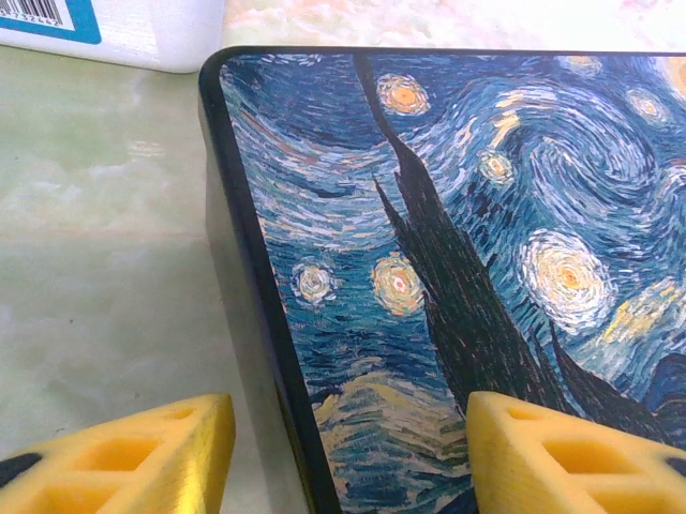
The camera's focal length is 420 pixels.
In this picture, how far from the camera is the surface at (224, 407)? Reply in plain English.
Answer: The surface at (224, 407) has a depth from the camera of 8.7 cm.
What distance separates the surface at (632, 426) from the surface at (224, 407)? Reply in plain English.
Answer: The 3D distance between the surface at (632, 426) and the surface at (224, 407) comes to 9.8 cm.
How far do you reckon the surface at (18, 170) is from the surface at (2, 206)? Reply in plain English.
Answer: Going straight from the surface at (18, 170) to the surface at (2, 206) covers 1.7 cm.
